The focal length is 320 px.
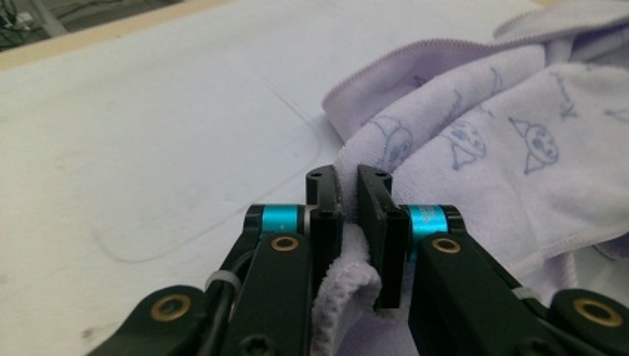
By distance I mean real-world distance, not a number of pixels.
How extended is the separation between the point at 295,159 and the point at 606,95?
6.40 inches

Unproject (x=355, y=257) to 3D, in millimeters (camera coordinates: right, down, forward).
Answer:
(11, 21, 85)

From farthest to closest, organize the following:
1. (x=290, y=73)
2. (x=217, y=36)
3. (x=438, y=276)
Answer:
(x=217, y=36)
(x=290, y=73)
(x=438, y=276)

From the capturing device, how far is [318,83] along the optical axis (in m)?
0.259

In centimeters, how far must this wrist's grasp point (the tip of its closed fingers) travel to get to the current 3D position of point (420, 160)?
3.1

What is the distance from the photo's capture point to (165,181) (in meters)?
0.196

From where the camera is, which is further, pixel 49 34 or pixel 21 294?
pixel 49 34

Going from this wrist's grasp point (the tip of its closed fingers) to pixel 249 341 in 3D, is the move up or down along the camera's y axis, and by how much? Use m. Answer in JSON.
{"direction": "down", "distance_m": 0.017}

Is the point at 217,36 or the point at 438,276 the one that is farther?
the point at 217,36

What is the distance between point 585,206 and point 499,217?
0.046m

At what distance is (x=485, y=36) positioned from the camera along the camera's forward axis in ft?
1.024

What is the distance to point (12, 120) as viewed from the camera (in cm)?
22.4

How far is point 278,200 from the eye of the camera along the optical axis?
0.624 ft

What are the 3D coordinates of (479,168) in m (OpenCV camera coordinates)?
(0.060, -0.003, 0.116)

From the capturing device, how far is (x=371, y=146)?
4.68 inches

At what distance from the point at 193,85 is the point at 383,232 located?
0.225 metres

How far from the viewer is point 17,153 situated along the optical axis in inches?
8.13

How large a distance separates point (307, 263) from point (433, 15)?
35.1cm

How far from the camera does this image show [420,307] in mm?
71

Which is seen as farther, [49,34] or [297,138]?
[49,34]

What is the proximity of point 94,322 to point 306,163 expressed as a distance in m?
0.137

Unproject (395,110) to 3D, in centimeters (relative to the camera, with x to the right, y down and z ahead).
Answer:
(3.2, -2.6, 12.6)

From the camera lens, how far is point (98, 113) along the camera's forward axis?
23.1 cm

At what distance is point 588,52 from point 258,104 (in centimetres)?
19.9

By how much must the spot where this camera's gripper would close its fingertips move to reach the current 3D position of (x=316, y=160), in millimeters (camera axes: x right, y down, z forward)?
(-8, -19, 96)

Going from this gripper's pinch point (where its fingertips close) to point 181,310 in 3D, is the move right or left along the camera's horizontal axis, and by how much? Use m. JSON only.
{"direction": "left", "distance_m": 0.032}

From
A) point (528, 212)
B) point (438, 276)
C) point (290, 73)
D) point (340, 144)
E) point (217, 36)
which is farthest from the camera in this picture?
point (217, 36)
